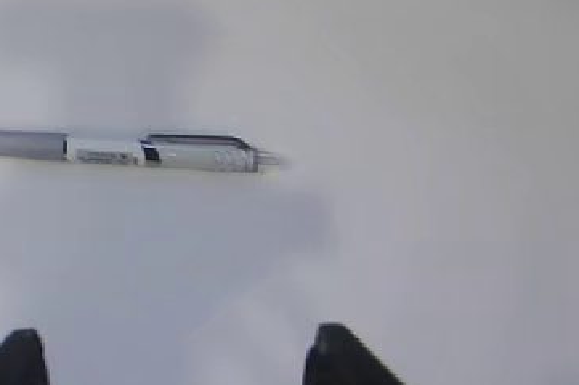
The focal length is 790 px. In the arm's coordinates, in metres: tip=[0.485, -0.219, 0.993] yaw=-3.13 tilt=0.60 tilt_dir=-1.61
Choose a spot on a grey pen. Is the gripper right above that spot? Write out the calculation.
Grey pen: at (178, 151)
Where the gripper would land: (145, 332)
Gap right in the picture ≈ 0.014 m
Gap up in the picture ≈ 0.077 m
Picture right, in the arm's axes = (cos(yaw), sin(yaw)) = (cos(-3.13), sin(-3.13)) = (-1.000, -0.012)
Picture up, in the arm's axes = (-sin(yaw), cos(yaw)) = (0.012, -1.000)
Move = gap right * picture right + gap up * picture up = 0.014 * (-1.000, -0.012) + 0.077 * (0.012, -1.000) = (-0.013, -0.077) m
Goal = tip + move = (0.485, -0.219) + (-0.013, -0.077) = (0.472, -0.296) m
Length of the move = sqrt((-0.013)^2 + (-0.077)^2) = 0.078 m
Lined up (within 0.02 m)? 0.078 >= 0.02, so no
